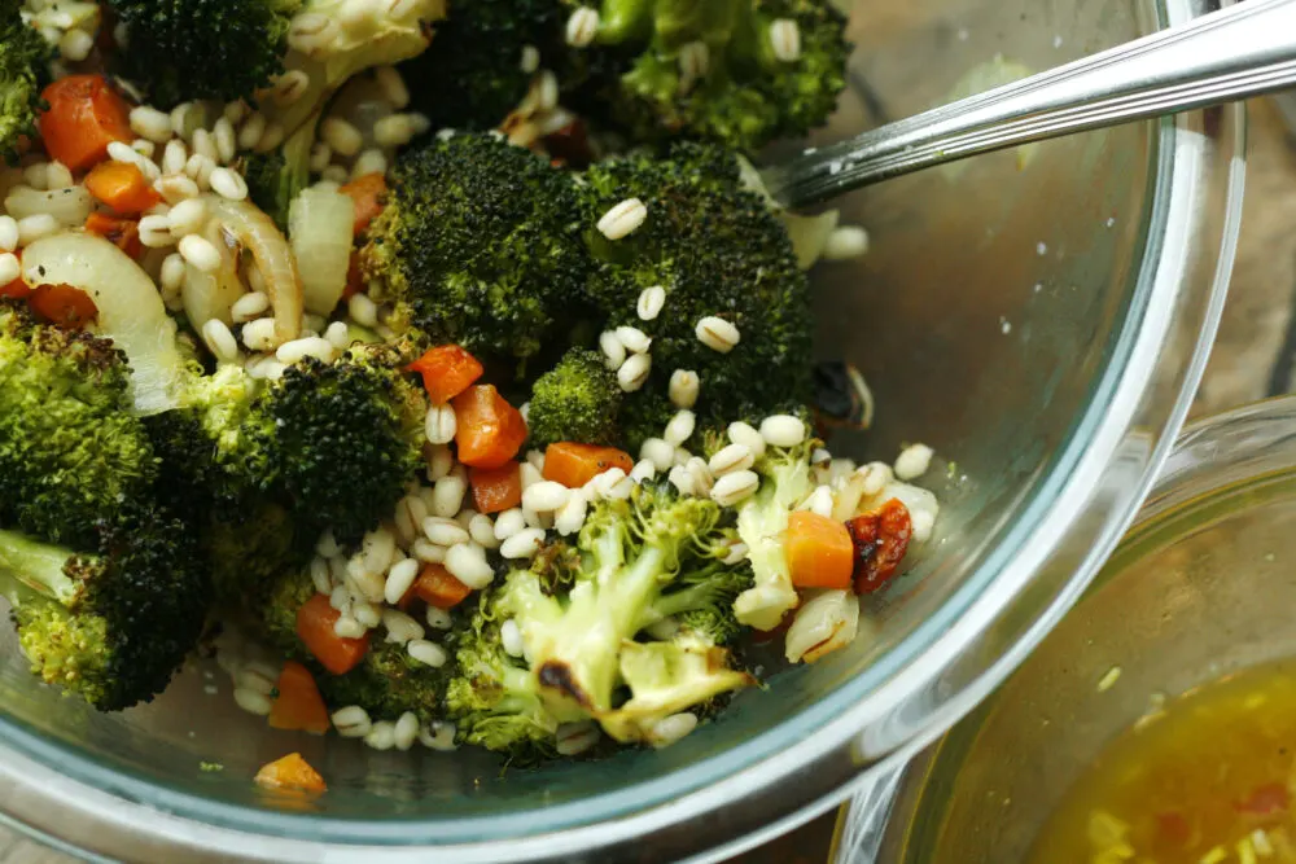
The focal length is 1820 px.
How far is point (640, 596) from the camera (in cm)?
32.5
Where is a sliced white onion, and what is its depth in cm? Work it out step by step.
Pixel: (117, 310)
Opposite edges: (56, 235), (179, 394)
Size in pixels = sqrt((179 - 56)**2 + (394 - 235)**2) = 201 px
Actual size ~ 3.6 cm
Distance from the camera = focal length * actual size / size in pixels = 1820 * 3.6 / 201 = 32.6 cm
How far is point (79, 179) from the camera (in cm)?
34.5
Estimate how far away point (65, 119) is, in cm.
34.1
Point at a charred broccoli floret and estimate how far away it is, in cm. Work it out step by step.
Pixel: (601, 630)
Opposite edges: (469, 738), (723, 531)
Size in pixels = sqrt((723 - 469)**2 + (738 - 531)**2) = 328 px
Actual size ~ 5.9 cm
Distance from the camera = focal length * actual size / size in pixels = 1820 * 5.9 / 328 = 32.7 cm
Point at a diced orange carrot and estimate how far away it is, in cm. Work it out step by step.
Pixel: (83, 121)
Opposite edges: (62, 162), (105, 78)
Size in pixels = sqrt((105 - 62)**2 + (162 - 78)**2) = 94 px
Actual size ~ 1.8 cm
Distance from the camera = focal length * actual size / size in pixels = 1820 * 1.8 / 94 = 34.9 cm
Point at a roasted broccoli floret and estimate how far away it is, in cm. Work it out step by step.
Pixel: (699, 286)
Opposite edges: (647, 157), (756, 419)
Size in pixels = sqrt((756 - 647)**2 + (419 - 157)**2) = 284 px
Actual size ~ 5.5 cm
Distance from the camera = focal length * actual size / size in pixels = 1820 * 5.5 / 284 = 35.2 cm
